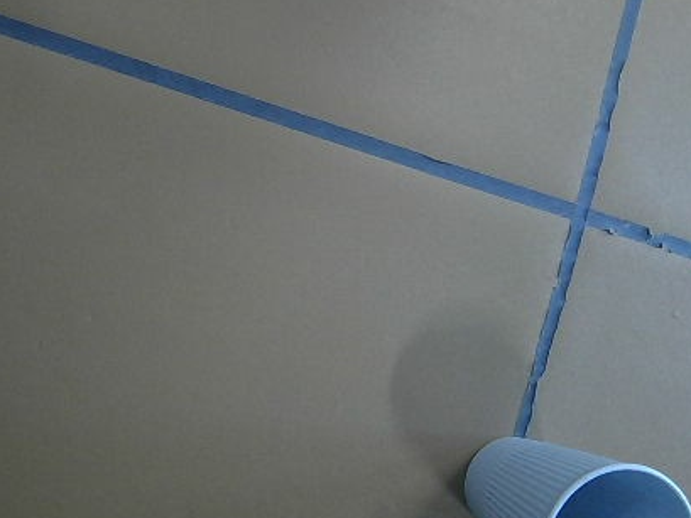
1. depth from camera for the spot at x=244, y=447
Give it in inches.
17.0 in
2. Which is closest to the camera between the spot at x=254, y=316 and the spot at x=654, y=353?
the spot at x=254, y=316
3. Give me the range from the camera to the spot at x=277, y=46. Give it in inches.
17.1 in
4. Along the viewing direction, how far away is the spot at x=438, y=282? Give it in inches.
18.2 in
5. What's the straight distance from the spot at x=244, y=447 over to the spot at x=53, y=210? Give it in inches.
6.5 in
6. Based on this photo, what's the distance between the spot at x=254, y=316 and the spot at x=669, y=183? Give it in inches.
10.7 in
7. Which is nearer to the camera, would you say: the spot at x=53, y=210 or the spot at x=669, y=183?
the spot at x=53, y=210
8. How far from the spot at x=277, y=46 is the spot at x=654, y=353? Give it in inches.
11.6 in
